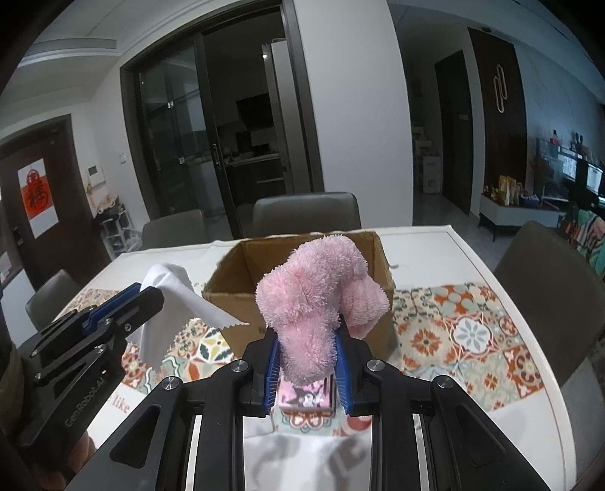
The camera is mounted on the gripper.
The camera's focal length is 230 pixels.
Query: distance the spot at pixel (253,253) and the small pink packet at (306,393)
a. 24.3 centimetres
b. 13.4 centimetres
c. 4.1 centimetres
d. 7.4 centimetres
Result: a
Query: Could you work out the distance between the white cloth at (170,286) and the spot at pixel (358,182)?
a. 306.2 centimetres
b. 142.1 centimetres
c. 66.0 centimetres
d. 659.8 centimetres
Result: b
Query: Determine whether the small pink packet at (306,393) is positioned at a distance of less than 50 centimetres from the camera.
a. Yes
b. No
Result: a
Query: Given the white cloth at (170,286) and the spot at pixel (349,230), return the one closer to the camera.
a. the spot at pixel (349,230)
b. the white cloth at (170,286)
Result: b
Query: Depth ordering question: the box at (234,275) in front of the spot at pixel (153,178) relative to the camera?
a. Yes
b. No
Result: a
